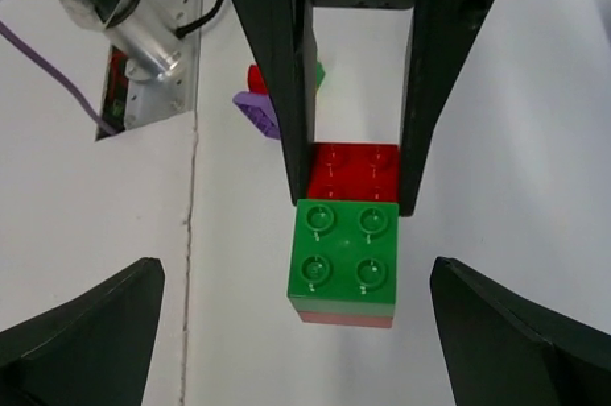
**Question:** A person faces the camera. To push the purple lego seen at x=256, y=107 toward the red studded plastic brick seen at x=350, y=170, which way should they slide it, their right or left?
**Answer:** Left.

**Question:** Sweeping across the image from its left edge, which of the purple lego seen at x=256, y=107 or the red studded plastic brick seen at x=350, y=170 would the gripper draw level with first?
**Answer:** The purple lego.

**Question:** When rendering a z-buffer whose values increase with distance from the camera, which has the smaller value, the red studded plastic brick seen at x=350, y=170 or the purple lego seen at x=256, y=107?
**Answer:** The red studded plastic brick.

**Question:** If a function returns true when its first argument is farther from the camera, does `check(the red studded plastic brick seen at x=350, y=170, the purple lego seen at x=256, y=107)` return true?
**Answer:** No.

